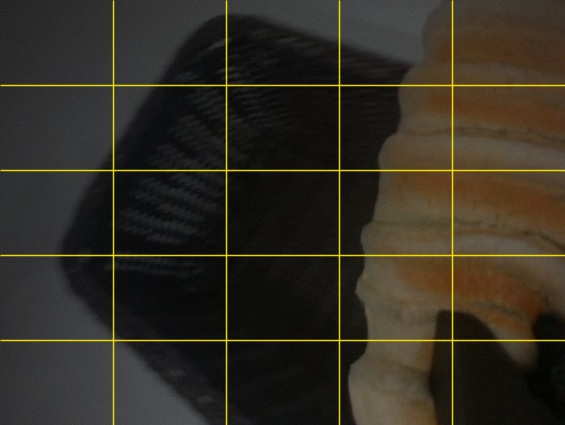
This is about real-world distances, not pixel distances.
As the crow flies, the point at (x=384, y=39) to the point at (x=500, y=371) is 35.0 centimeters.
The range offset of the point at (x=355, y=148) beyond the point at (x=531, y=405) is 29.0 centimeters.
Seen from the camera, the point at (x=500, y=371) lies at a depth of 9.6 centimeters.
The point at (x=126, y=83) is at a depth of 52.5 centimeters.
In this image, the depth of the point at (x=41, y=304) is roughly 47.8 centimeters.
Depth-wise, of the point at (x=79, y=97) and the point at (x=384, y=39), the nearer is the point at (x=384, y=39).
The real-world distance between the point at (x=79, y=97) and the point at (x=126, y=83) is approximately 6.2 centimeters.
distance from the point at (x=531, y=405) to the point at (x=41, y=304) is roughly 46.5 centimeters
